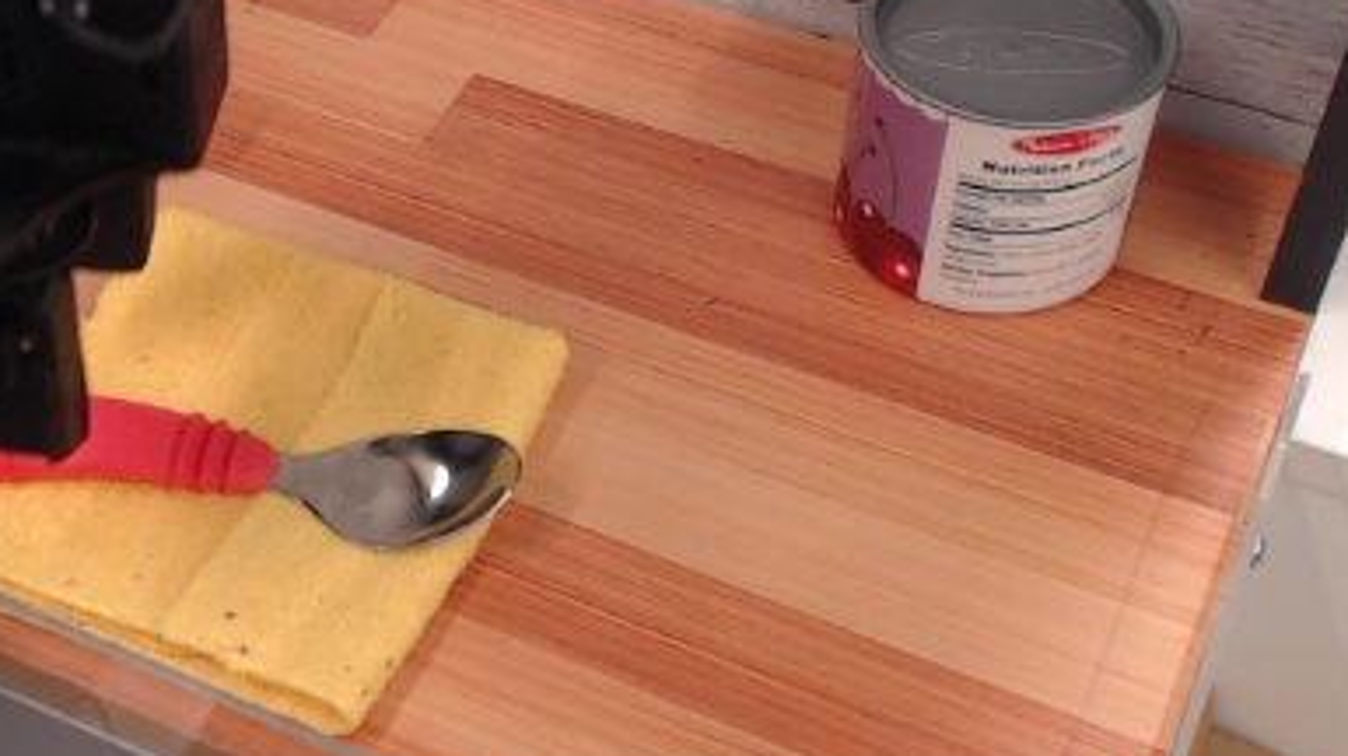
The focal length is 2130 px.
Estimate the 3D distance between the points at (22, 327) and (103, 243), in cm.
7.9
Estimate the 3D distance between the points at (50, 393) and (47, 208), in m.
0.036
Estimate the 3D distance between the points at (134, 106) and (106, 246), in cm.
8.5
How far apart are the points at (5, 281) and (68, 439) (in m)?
0.039
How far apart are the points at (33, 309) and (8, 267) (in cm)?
1.0
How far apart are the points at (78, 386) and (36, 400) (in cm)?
1.0
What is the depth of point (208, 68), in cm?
36.9
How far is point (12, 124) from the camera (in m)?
0.367
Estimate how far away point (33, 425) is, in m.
0.394
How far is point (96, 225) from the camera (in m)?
0.438
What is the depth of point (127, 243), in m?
0.440
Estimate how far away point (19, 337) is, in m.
0.365
